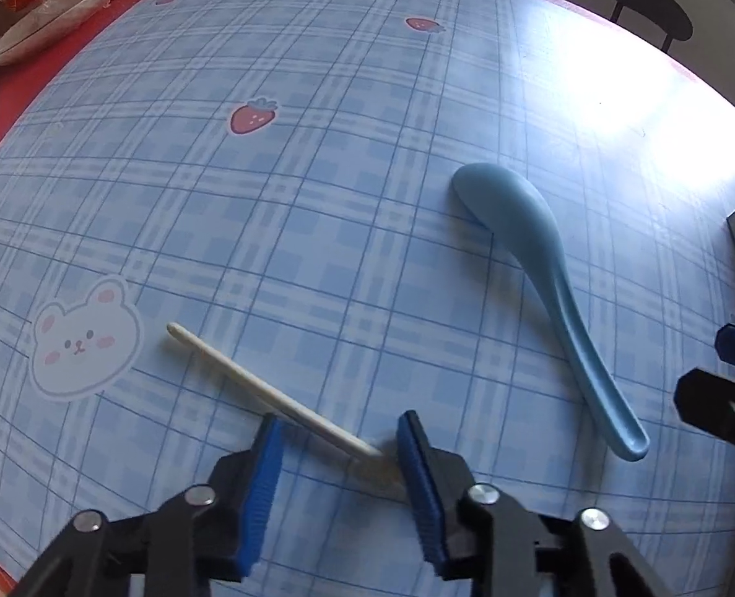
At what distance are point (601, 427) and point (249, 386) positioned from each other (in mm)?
136

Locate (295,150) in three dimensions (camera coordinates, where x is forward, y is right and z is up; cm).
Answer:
(17.3, -3.3, 7.2)

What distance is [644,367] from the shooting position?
0.465ft

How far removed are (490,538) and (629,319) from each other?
13.9 centimetres

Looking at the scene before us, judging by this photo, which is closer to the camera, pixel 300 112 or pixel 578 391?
pixel 578 391

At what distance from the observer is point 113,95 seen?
0.20 m

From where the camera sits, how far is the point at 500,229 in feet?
0.49

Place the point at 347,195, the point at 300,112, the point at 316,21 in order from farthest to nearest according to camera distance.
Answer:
the point at 316,21
the point at 300,112
the point at 347,195

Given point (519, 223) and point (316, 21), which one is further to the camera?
point (316, 21)

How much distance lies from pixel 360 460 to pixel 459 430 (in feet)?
0.12

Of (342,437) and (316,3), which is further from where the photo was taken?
(316,3)

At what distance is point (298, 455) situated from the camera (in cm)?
12.2

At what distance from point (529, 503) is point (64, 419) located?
0.628ft

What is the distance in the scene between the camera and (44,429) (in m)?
0.11

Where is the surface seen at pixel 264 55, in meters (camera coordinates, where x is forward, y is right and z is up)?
(0.208, -0.064, 0.162)

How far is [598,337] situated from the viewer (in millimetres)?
146

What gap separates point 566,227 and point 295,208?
5.03 inches

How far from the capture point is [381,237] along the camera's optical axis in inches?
6.16

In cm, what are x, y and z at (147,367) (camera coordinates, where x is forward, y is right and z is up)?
(12.9, -8.6, -2.6)

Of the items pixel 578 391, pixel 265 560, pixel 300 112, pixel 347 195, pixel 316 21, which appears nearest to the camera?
pixel 265 560

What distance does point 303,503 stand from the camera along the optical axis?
0.12 metres

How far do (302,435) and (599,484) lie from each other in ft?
0.40

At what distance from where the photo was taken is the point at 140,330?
135 millimetres
